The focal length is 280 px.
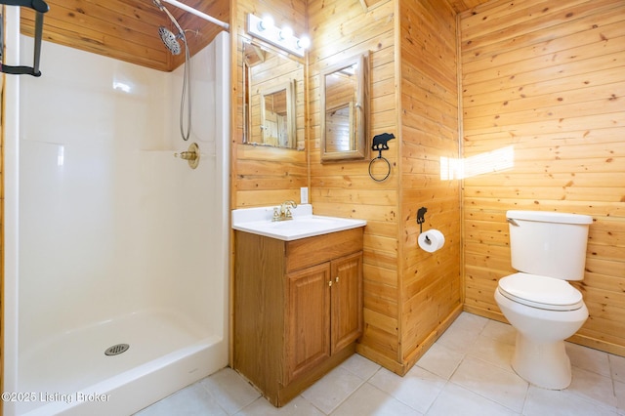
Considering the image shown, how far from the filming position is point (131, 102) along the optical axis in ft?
6.93

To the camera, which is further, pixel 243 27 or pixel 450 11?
pixel 450 11

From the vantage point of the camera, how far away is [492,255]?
2.18 meters

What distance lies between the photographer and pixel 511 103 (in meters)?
2.07

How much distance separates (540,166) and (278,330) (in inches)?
82.3

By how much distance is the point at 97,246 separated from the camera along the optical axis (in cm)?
198

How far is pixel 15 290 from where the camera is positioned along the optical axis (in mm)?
1020

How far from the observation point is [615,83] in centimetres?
171

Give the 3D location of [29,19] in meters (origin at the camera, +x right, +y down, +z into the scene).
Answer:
(-1.73, -1.16, 1.68)

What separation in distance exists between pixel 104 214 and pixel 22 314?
0.73 m

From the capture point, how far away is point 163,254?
2199mm

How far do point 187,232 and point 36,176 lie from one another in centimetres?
94

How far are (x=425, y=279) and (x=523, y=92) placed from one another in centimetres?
155

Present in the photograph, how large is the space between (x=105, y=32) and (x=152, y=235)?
152 cm

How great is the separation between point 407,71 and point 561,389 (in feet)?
6.23

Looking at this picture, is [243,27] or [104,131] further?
[104,131]

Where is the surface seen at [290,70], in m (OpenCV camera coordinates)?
(-0.15, -0.95, 1.91)

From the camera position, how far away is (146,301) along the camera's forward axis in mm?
2172

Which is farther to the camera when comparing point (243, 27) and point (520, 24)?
point (520, 24)

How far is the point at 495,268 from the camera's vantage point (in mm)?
2170

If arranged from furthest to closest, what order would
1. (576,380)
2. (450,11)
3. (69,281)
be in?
(450,11)
(69,281)
(576,380)

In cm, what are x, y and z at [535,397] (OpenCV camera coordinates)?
(112, 95, 138)

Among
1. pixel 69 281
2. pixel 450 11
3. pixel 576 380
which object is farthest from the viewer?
pixel 450 11
